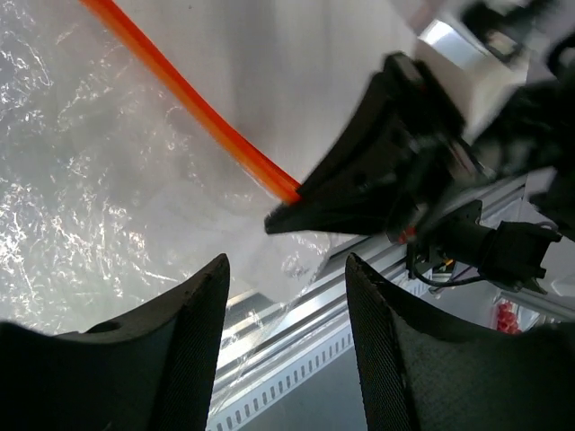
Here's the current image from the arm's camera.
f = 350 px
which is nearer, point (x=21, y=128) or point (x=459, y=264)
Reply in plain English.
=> Point (x=21, y=128) is closer to the camera.
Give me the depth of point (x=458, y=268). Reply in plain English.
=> Roughly 585 mm.
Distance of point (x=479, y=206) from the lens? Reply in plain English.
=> Estimated at 582 mm.
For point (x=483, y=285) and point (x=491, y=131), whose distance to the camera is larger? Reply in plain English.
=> Point (x=483, y=285), by depth.
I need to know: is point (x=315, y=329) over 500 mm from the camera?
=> no
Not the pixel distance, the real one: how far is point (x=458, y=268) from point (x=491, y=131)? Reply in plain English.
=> roughly 453 mm
